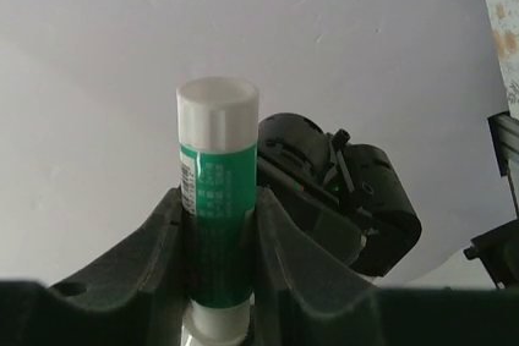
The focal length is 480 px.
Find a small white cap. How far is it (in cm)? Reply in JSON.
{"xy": [218, 106], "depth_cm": 10.6}
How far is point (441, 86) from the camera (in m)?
0.677
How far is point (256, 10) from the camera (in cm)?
67.5
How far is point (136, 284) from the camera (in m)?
0.078
